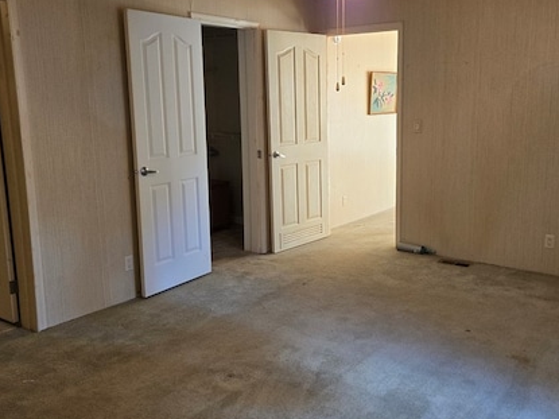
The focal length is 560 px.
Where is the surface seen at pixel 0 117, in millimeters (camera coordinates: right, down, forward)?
(-1718, -569, 3612)

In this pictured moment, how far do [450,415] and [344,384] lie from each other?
1.84 feet

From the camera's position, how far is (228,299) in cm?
418

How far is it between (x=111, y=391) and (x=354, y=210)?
4221 millimetres

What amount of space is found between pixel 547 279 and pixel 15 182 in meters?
3.96

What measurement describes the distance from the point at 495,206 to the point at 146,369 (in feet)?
10.4

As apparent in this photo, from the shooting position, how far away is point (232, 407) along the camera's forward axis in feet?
8.90

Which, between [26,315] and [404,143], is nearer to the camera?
[26,315]

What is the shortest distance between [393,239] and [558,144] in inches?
76.5

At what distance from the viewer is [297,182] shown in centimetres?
548

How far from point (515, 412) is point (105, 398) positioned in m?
1.98

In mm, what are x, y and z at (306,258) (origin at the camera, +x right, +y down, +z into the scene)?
(254, 447, 5195)

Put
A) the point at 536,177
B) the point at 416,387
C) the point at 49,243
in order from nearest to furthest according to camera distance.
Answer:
the point at 416,387 → the point at 49,243 → the point at 536,177

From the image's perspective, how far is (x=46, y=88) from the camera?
364 cm

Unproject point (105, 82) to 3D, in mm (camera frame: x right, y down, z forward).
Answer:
(-1185, -870, 3942)

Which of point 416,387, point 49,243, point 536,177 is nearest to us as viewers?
point 416,387

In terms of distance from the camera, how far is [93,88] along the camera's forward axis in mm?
3877

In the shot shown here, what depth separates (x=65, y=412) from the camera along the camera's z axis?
9.03ft

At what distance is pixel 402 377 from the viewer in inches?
115

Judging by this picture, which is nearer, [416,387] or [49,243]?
[416,387]

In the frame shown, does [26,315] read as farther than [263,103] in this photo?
No

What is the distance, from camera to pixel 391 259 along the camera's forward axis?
5.07 metres

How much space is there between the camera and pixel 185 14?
174 inches
